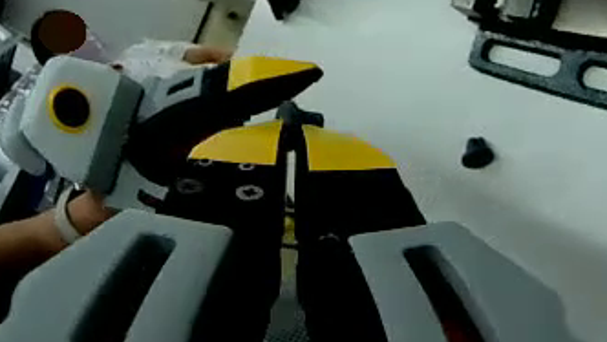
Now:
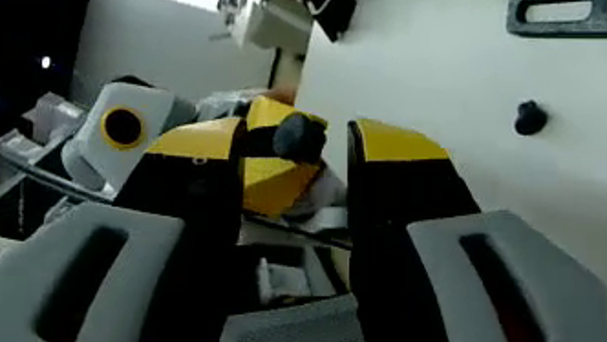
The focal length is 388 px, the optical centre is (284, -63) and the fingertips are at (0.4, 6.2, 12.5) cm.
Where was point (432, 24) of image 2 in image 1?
[388, 33]
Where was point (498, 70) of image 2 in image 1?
[450, 97]
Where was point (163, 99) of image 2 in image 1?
[110, 78]
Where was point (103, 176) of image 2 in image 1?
[46, 158]
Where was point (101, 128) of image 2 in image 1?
[49, 106]
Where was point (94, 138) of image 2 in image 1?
[41, 116]
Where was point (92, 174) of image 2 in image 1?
[35, 157]
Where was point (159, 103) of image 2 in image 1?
[107, 82]
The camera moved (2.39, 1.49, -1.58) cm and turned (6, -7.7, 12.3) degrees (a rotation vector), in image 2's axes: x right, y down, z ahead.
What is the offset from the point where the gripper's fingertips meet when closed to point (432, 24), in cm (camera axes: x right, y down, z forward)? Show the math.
In image 1: (388, 33)
Lens distortion: too large to triangulate
Depth by eye ≈ 32.0 cm
Right of the camera ≈ 13.0 cm
Down from the camera ≈ 7.7 cm
From the fingertips = (right, down, depth) − fingertips = (13.0, 7.7, 32.0) − (0.4, 6.2, 12.5) = (12.6, 1.5, 19.5) cm
If I closed now, would that point be between the fingertips? no
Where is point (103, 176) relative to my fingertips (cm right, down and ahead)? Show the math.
In image 1: (46, 158)
Lens distortion: too large to triangulate
Depth by eye ≈ 17.8 cm
Right of the camera ≈ -10.6 cm
Down from the camera ≈ 14.0 cm
From the fingertips = (right, down, depth) − fingertips = (-10.6, 14.0, 17.8) − (0.4, 6.2, 12.5) = (-11.0, 7.8, 5.3) cm
If I closed now, would that point be between the fingertips? no
